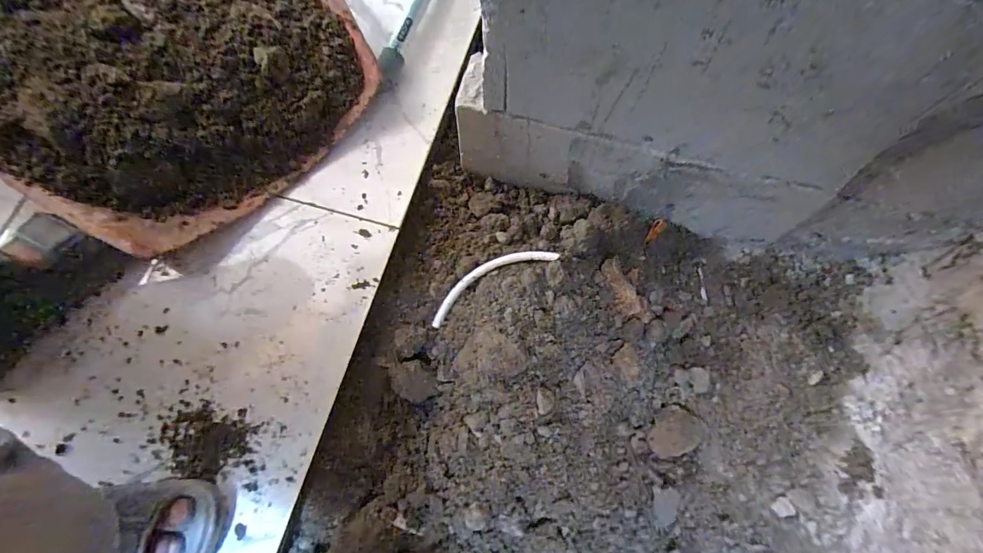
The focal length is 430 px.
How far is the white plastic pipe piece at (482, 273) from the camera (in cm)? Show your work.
Opposite edges: (431, 327), (559, 253)
Physical size ~ 17.9 cm
Apparent size = sqrt((559 - 431)**2 + (327 - 253)**2) = 148 px
Depth = focal length * physical size / apparent size = 430 * 17.9 / 148 = 52.0 cm
